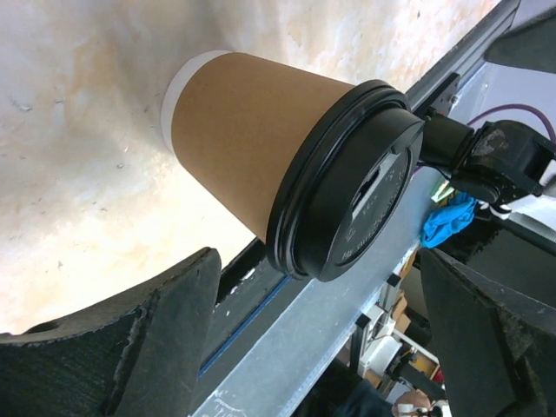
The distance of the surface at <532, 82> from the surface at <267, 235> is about 701 mm.
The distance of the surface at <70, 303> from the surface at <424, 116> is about 406 mm.
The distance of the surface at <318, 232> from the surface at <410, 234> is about 716 mm.
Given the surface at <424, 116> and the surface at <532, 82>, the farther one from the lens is the surface at <532, 82>.
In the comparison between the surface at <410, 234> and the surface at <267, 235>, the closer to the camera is the surface at <267, 235>.
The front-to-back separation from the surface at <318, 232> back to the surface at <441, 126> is 299 mm.
